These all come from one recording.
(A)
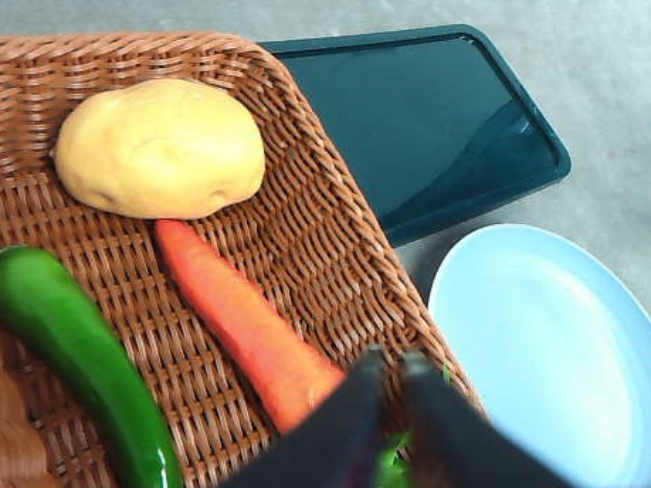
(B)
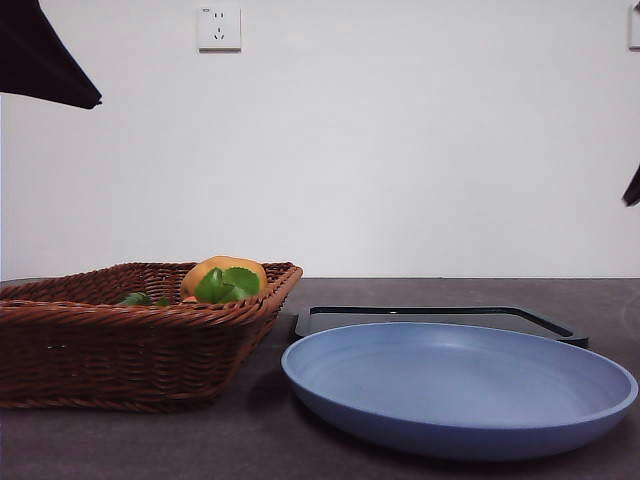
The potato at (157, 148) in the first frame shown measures 63 millimetres across.
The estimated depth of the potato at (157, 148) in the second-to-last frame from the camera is 279 millimetres.
